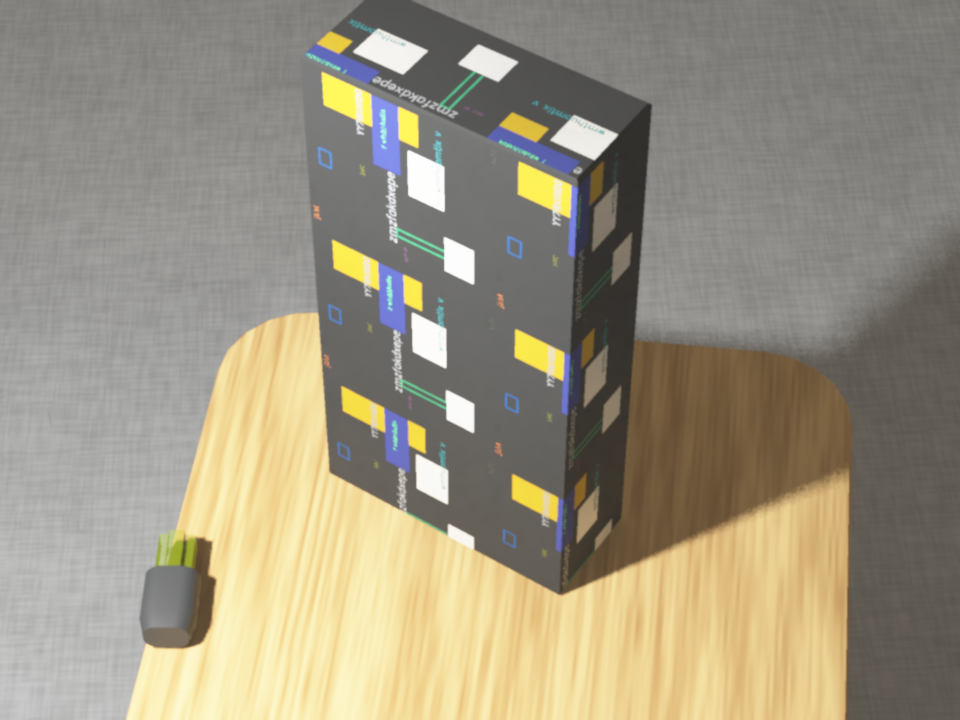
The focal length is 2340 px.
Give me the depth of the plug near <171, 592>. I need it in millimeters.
730 mm.
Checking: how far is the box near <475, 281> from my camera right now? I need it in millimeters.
666 mm.
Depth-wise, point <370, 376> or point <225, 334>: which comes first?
Point <370, 376>.
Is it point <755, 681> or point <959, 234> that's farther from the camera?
Point <959, 234>.
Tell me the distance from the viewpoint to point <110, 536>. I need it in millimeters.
1023 mm.
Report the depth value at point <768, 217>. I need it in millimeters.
1160 mm.
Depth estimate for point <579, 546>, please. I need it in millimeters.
742 mm.
